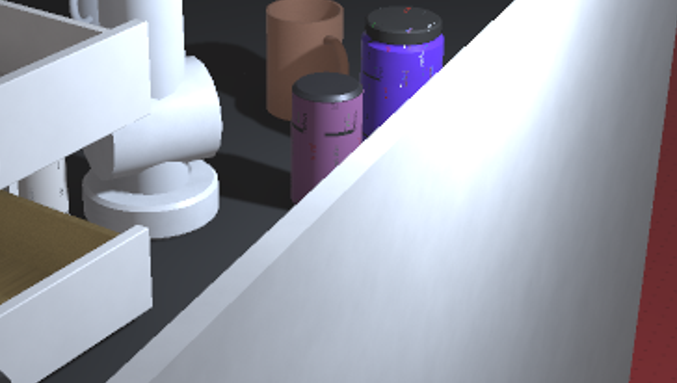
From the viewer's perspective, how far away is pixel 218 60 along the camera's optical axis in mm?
1731

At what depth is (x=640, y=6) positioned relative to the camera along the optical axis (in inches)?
66.48

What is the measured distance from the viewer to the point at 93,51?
1.05 meters

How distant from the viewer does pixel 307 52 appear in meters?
1.54

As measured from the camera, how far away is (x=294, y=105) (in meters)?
1.35

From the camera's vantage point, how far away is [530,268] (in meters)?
1.47

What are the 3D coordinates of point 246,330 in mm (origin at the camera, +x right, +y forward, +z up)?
(-54, 857, -81)

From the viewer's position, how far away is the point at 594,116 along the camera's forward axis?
1.59 meters

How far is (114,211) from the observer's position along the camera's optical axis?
4.338 ft

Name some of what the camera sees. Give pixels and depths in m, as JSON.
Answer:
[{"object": "mug", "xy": [300, 47], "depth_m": 1.538}]
